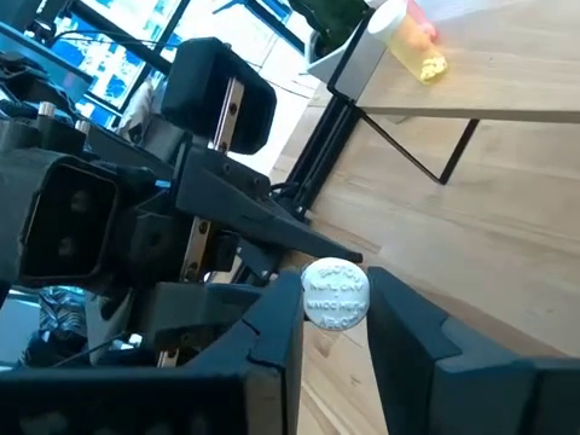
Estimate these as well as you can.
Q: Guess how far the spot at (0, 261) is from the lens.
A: 5.4 in
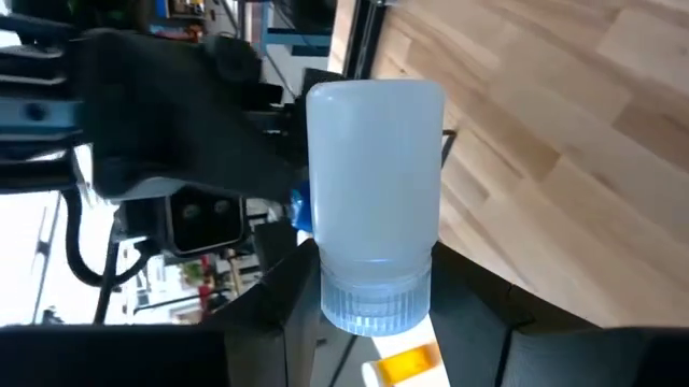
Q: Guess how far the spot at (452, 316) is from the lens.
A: 3.3 in
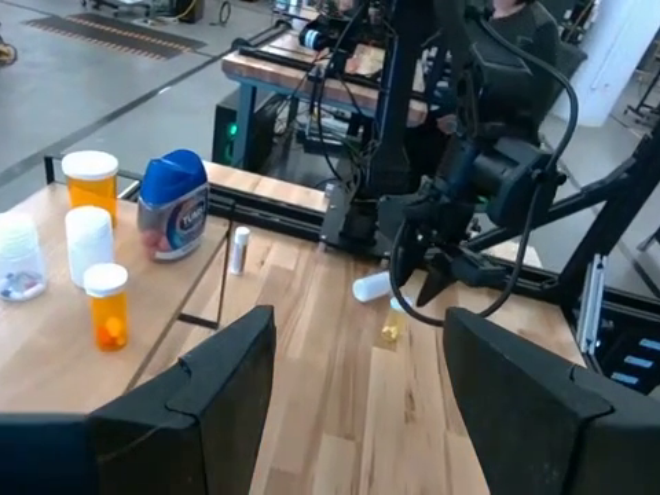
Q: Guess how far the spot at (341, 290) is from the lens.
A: 26.4 in
